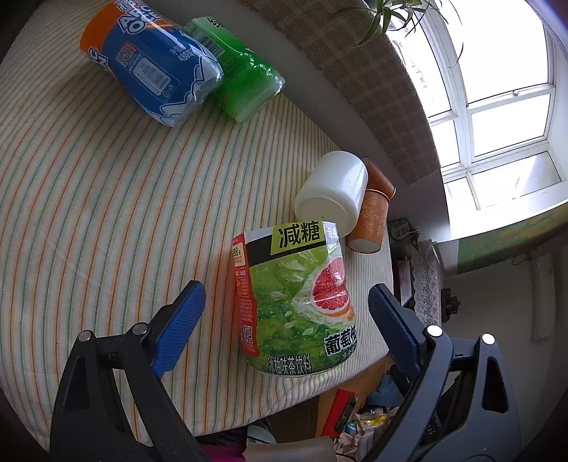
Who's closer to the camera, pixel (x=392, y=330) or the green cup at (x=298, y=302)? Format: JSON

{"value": "pixel (x=392, y=330)"}

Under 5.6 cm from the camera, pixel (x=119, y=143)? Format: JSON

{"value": false}

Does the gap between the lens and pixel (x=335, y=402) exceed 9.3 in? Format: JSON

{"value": true}

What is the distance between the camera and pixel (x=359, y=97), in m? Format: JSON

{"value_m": 0.334}

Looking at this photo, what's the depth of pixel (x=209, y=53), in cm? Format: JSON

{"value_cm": 11.2}

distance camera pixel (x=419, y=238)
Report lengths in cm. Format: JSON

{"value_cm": 105.1}

